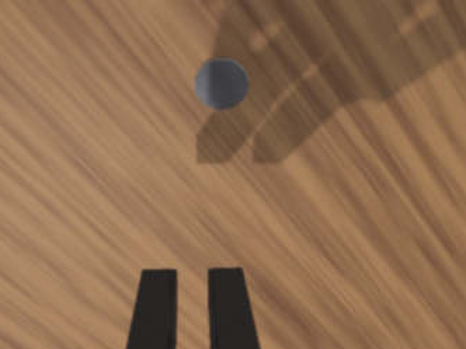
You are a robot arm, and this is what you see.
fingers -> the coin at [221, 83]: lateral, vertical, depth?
right 0.4 in, up 2.1 in, forward 1.7 in
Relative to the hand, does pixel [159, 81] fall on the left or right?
left
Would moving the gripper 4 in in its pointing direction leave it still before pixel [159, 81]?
no
